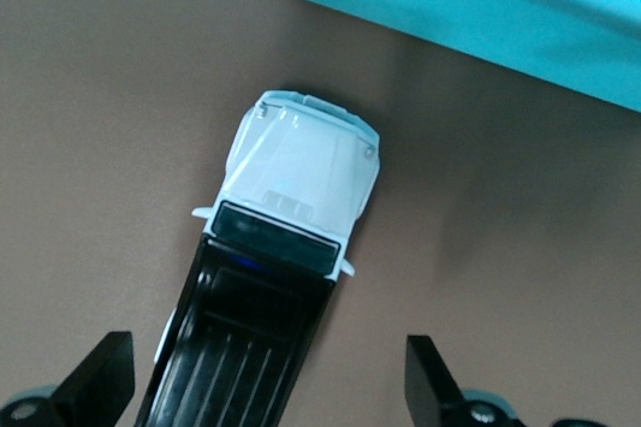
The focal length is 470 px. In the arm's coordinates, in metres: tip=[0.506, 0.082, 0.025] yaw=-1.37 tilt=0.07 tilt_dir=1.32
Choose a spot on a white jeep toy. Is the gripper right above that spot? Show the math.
White jeep toy: at (266, 306)
Going straight down, the gripper lands at: (274, 344)
Offset right in the picture ≈ -0.002 m
Offset up in the picture ≈ 0.018 m
Picture right, in the arm's axes = (cos(yaw), sin(yaw)) = (cos(-1.37), sin(-1.37)) = (0.199, -0.980)
Picture up, in the arm's axes = (-sin(yaw), cos(yaw)) = (0.980, 0.199)
Move = offset right · picture right + offset up · picture up = -0.002 · (0.199, -0.980) + 0.018 · (0.980, 0.199) = (0.017, 0.006) m
New position = tip + move = (0.506, 0.082) + (0.017, 0.006) = (0.523, 0.088) m
Length of the move = √(0.017² + 0.006²) = 0.018 m
Lined up (within 0.02 m)? 0.018 < 0.02, so yes
